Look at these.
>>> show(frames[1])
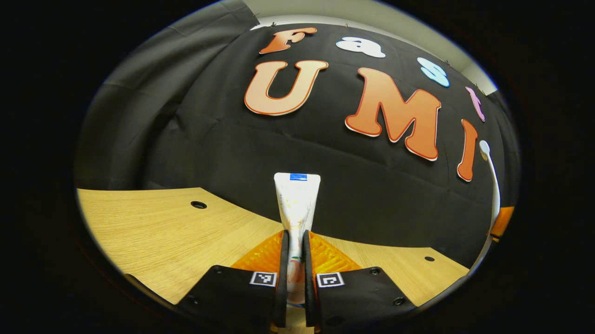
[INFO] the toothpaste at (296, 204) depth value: 14.3 cm.
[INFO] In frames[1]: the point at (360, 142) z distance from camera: 49.1 cm.
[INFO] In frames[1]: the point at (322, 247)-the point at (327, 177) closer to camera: The point at (322, 247).
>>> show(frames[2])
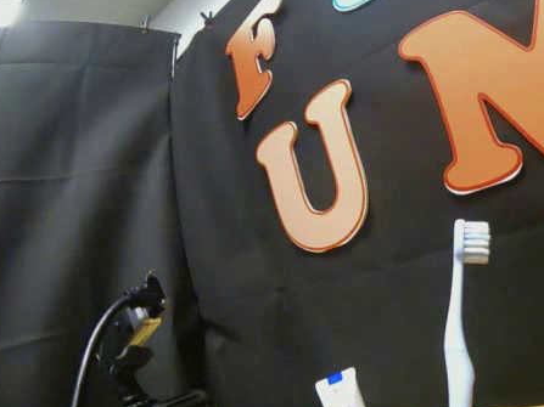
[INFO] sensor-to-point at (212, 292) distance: 92.6 cm.
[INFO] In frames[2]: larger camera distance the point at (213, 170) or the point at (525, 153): The point at (213, 170).
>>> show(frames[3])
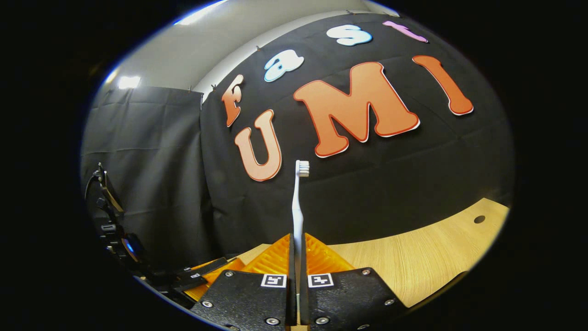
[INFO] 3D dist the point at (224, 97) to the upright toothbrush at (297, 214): 101.6 cm.
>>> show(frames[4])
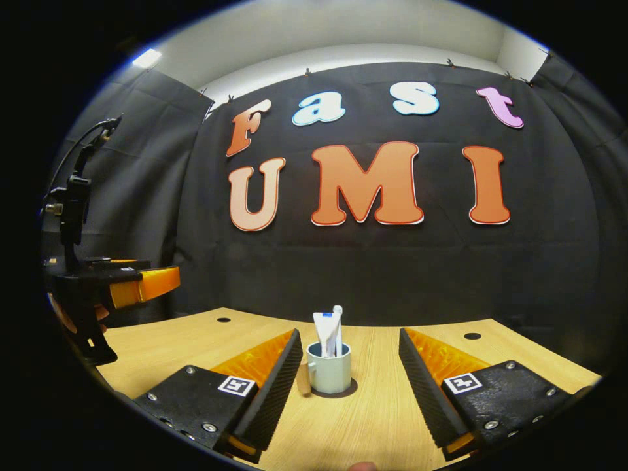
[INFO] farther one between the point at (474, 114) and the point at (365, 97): The point at (365, 97).
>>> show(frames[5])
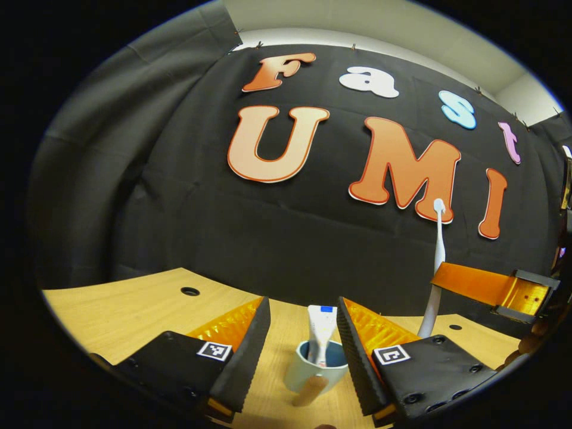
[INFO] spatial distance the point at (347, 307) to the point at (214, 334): 9.1 cm.
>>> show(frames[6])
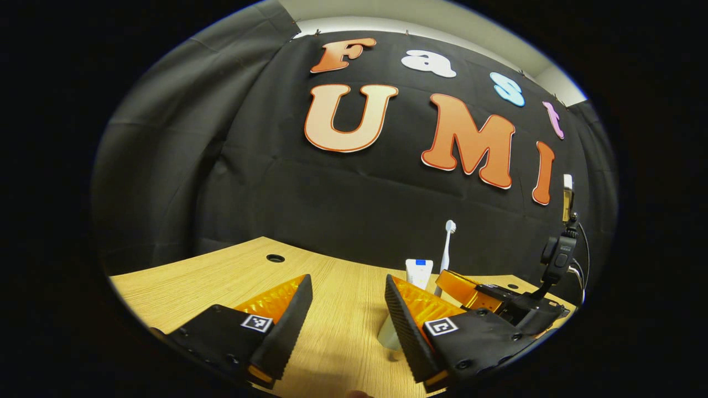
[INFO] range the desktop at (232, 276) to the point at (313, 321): 23.9 cm.
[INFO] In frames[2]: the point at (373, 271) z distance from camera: 65.5 cm.
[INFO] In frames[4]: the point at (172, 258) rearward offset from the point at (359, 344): 32.0 cm.
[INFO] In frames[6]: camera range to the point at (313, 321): 26.9 cm.
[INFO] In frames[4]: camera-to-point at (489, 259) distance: 47.3 cm.
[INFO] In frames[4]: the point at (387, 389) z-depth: 27.5 cm.
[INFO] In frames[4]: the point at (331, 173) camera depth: 67.8 cm.
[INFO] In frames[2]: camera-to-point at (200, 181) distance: 101.8 cm.
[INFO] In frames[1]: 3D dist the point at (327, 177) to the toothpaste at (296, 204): 39.0 cm.
